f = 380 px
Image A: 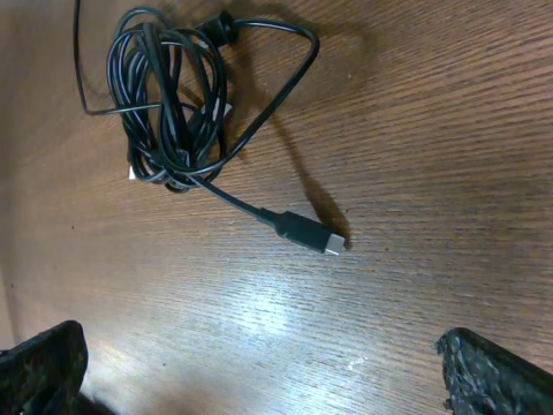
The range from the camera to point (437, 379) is 144 mm.
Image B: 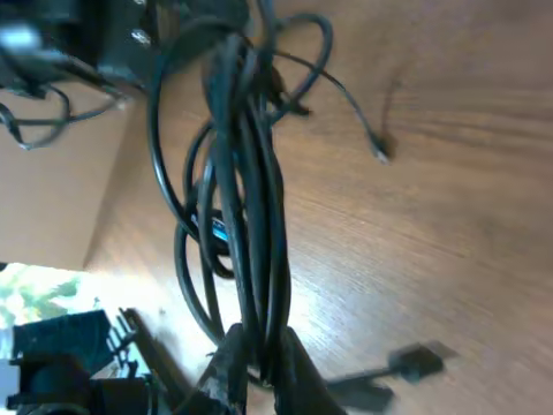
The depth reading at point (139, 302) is 586 mm.
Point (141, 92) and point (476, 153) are 216 mm apart.
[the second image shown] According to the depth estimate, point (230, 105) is 96 mm from the camera.
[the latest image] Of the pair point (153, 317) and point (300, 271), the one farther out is point (153, 317).
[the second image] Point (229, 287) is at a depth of 414 mm.
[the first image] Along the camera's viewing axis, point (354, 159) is 156 mm out.
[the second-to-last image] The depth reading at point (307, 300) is 185 mm.
